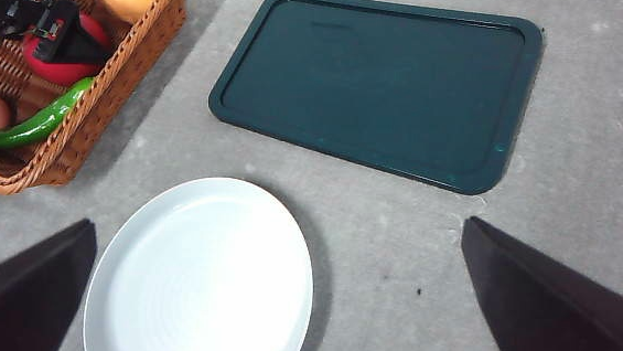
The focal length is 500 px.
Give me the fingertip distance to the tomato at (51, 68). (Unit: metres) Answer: 0.443
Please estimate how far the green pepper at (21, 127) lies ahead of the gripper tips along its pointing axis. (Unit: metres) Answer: 0.351
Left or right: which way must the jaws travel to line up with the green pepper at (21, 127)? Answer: left
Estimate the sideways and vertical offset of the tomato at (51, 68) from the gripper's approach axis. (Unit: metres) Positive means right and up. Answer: [-0.226, -0.065]
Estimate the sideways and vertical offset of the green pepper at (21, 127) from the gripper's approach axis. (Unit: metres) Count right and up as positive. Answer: [-0.254, -0.118]
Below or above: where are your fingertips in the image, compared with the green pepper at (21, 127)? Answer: below
